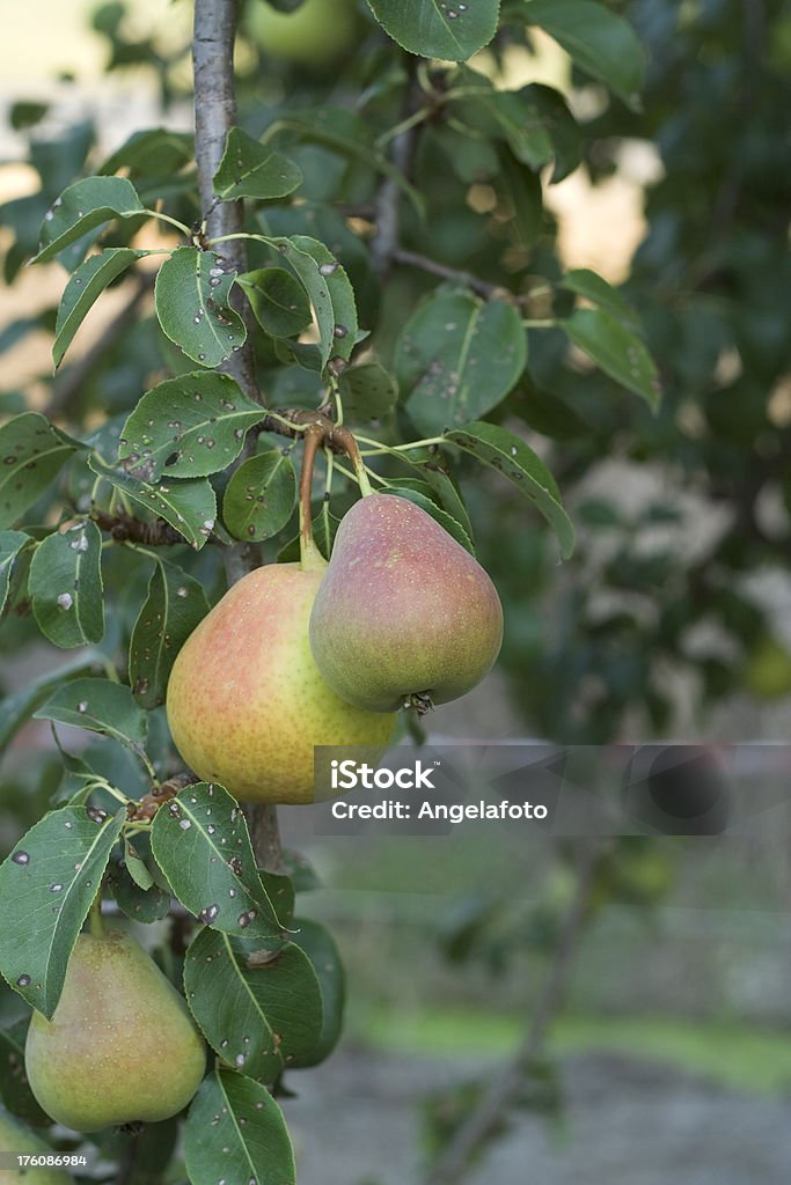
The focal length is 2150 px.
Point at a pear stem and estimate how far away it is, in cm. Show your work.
Position in the image: (305, 499)
Endpoints: (306, 571), (310, 425)
Span in pixels = sqrt((310 - 306)^2 + (571 - 425)^2) = 146 px
Physical span ≈ 4.9 cm
Depth = focal length * physical span / span in pixels = 2150 * 4.9 / 146 = 72.2 cm
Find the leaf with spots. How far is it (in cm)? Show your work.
Position in the image: (213, 862)
Endpoints: (177, 795), (265, 944)
Span in pixels = sqrt((265 - 177)^2 + (944 - 795)^2) = 173 px
Physical span ≈ 5.7 cm
Depth = focal length * physical span / span in pixels = 2150 * 5.7 / 173 = 70.8 cm
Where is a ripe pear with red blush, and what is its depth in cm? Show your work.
Position in the image: (262, 690)
Endpoints: (259, 569), (264, 801)
Span in pixels = sqrt((264 - 259)^2 + (801 - 569)^2) = 232 px
Physical span ≈ 7.6 cm
Depth = focal length * physical span / span in pixels = 2150 * 7.6 / 232 = 70.4 cm
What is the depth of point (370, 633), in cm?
66.6
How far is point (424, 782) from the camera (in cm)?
75.9
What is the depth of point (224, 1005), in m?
0.75
